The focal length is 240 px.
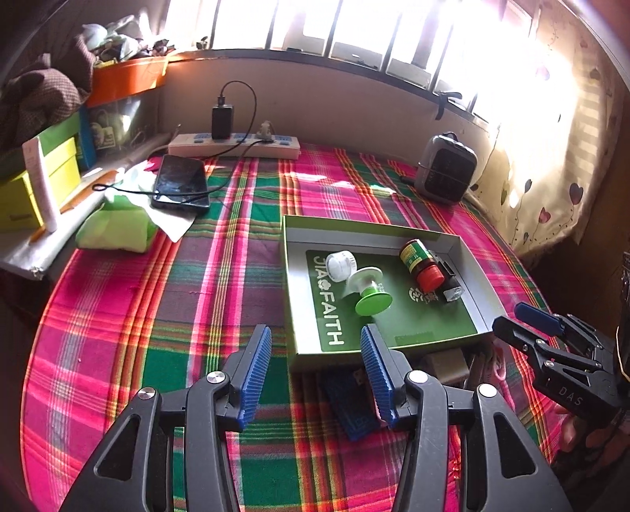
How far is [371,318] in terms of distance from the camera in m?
0.211

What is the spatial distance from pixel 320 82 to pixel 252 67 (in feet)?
0.527

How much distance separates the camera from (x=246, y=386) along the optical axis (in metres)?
0.073

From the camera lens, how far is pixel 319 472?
118 millimetres

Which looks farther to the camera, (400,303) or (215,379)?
(400,303)

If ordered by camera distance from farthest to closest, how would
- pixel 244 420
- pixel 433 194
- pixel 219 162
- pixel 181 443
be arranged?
pixel 433 194, pixel 219 162, pixel 181 443, pixel 244 420

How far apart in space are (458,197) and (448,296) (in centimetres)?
29.5

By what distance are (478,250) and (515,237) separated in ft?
1.031

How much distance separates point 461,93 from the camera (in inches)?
17.10

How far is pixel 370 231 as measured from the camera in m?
0.263

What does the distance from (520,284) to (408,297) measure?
0.925 feet

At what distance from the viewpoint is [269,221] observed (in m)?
0.277

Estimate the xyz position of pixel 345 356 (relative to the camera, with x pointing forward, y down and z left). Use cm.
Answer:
(14.9, 5.8, -2.0)

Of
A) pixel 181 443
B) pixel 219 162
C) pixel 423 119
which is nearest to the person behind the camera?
pixel 181 443

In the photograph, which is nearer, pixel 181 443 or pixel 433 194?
pixel 181 443

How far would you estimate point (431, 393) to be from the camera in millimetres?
65

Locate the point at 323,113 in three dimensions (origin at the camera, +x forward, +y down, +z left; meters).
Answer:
(0.487, -0.362, -0.021)

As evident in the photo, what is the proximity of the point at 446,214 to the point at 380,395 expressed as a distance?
1.420ft

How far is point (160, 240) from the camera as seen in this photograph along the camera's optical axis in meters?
0.224

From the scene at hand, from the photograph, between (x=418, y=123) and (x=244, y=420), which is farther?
(x=418, y=123)

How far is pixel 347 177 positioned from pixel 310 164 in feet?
0.233

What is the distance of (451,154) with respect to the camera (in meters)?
0.366

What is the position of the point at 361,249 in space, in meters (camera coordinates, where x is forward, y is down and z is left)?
(0.274, -0.021, -0.054)
